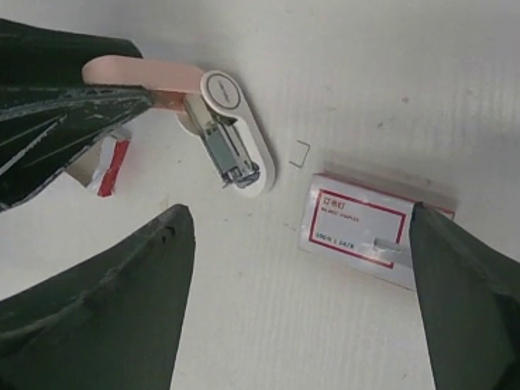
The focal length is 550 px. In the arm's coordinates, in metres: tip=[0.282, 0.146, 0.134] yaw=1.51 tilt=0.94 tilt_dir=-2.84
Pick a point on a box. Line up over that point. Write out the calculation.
Box: pixel (369, 224)
Spot straight below the gripper: (415, 182)
Offset right in the picture ~ -0.018 m
Offset up in the picture ~ -0.019 m
Picture right, in the arm's axes = (cos(yaw), sin(yaw)) = (cos(1.51), sin(1.51)) = (0.061, 0.998)
Picture up, in the arm's axes = (-sin(yaw), cos(yaw)) = (-0.998, 0.061)
Move = offset right * picture right + offset up * picture up = -0.018 * (0.061, 0.998) + (-0.019) * (-0.998, 0.061) = (0.018, -0.019) m
New position = tip + move = (0.282, 0.146) + (0.018, -0.019) = (0.300, 0.127) m
Length of the move = sqrt(0.018**2 + (-0.019)**2) = 0.026 m
Lined up before moving (within 0.02 m)? 0.026 >= 0.02, so no
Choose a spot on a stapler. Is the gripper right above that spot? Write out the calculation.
Stapler: pixel (224, 135)
Spot straight below the gripper: (415, 182)
Offset right in the picture ~ -0.092 m
Offset up in the picture ~ 0.021 m
Picture right, in the arm's axes = (cos(yaw), sin(yaw)) = (cos(1.51), sin(1.51)) = (0.061, 0.998)
Picture up, in the arm's axes = (-sin(yaw), cos(yaw)) = (-0.998, 0.061)
Move = offset right * picture right + offset up * picture up = -0.092 * (0.061, 0.998) + 0.021 * (-0.998, 0.061) = (-0.027, -0.091) m
New position = tip + move = (0.282, 0.146) + (-0.027, -0.091) = (0.255, 0.055) m
Length of the move = sqrt((-0.027)**2 + (-0.091)**2) = 0.095 m
Lined up (within 0.02 m)? 0.095 >= 0.02, so no
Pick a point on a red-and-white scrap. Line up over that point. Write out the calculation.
Red-and-white scrap: pixel (109, 161)
Spot straight below the gripper: (415, 182)
Offset right in the picture ~ -0.180 m
Offset up in the picture ~ 0.006 m
Picture right, in the arm's axes = (cos(yaw), sin(yaw)) = (cos(1.51), sin(1.51)) = (0.061, 0.998)
Picture up, in the arm's axes = (-sin(yaw), cos(yaw)) = (-0.998, 0.061)
Move = offset right * picture right + offset up * picture up = -0.180 * (0.061, 0.998) + 0.006 * (-0.998, 0.061) = (-0.017, -0.179) m
New position = tip + move = (0.282, 0.146) + (-0.017, -0.179) = (0.265, -0.033) m
Length of the move = sqrt((-0.017)**2 + (-0.179)**2) = 0.180 m
Lined up before moving (within 0.02 m)? 0.180 >= 0.02, so no
